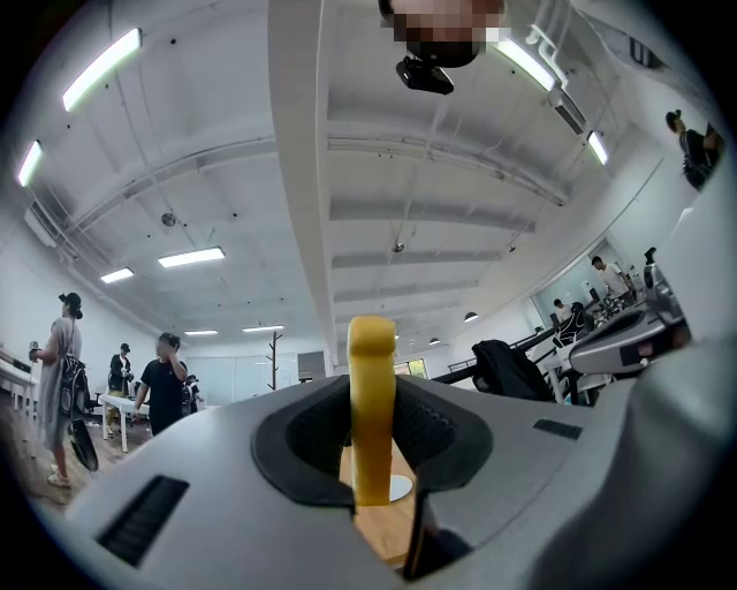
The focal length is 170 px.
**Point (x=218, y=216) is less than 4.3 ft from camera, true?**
no

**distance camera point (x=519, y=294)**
19 ft

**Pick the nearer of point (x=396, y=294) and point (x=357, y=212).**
point (x=357, y=212)

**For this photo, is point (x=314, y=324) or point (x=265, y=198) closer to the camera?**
point (x=265, y=198)

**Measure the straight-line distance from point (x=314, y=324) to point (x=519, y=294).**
27 ft

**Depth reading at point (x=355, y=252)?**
13 ft

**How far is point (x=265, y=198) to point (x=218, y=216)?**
3 ft

